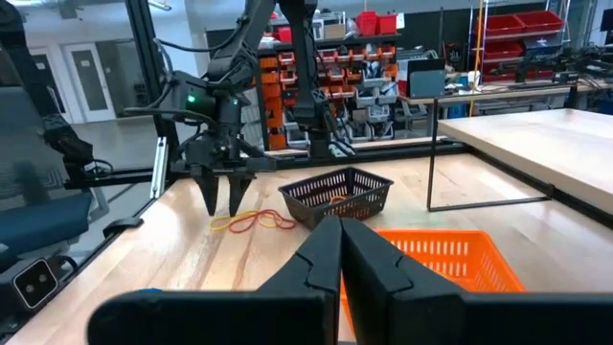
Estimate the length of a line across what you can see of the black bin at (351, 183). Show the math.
True size ≈ 16.7 cm
Edge pixels: (289, 210), (391, 184)
Size in the image = √((391 - 289)² + (210 - 184)²) = 105 px
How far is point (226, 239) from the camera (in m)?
0.474
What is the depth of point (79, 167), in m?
0.745
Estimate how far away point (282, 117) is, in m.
2.617
